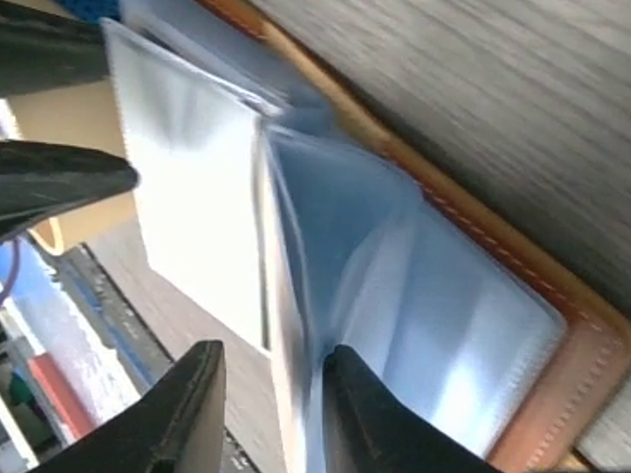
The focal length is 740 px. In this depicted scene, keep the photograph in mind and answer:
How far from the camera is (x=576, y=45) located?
10.4 cm

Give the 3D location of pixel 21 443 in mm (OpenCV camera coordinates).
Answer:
(-1586, 1114, 3883)

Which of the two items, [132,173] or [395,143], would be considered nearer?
[395,143]

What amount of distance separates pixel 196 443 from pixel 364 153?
0.219 ft

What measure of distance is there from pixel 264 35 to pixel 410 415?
0.310ft

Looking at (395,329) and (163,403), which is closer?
(163,403)

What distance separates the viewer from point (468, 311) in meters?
0.137

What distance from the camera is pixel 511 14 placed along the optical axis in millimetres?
110

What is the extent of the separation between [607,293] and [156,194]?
13.2cm

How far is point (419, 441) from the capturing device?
0.301 ft

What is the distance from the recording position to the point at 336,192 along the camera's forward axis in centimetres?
14.0

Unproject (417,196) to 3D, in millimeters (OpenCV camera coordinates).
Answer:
(19, -7, 140)

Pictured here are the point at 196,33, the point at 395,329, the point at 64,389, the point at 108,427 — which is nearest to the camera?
the point at 108,427

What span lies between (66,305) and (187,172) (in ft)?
1.392

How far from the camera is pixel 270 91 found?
155 millimetres

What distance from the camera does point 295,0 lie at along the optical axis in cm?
15.2

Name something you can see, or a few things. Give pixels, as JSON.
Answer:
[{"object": "clear sleeve", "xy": [192, 191]}]

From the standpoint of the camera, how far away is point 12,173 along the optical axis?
164mm
